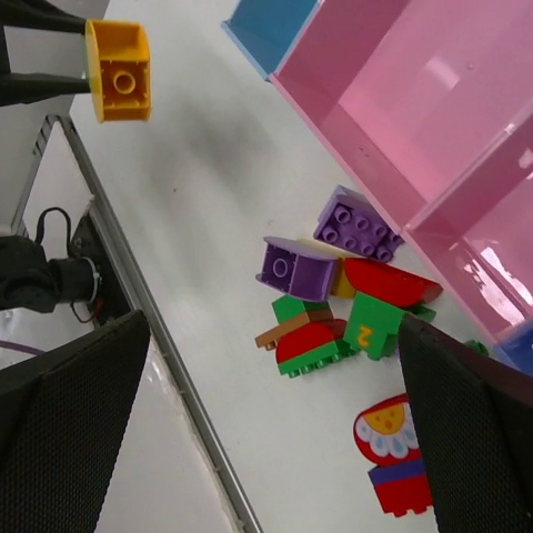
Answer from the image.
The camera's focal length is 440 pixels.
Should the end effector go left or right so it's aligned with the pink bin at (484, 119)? Right
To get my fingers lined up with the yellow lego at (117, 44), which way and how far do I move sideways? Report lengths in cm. 10.6 cm to the left
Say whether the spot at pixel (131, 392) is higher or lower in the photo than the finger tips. Lower
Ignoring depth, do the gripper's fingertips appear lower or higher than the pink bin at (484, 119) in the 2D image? Lower
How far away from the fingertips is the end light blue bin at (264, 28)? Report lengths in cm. 29.3 cm
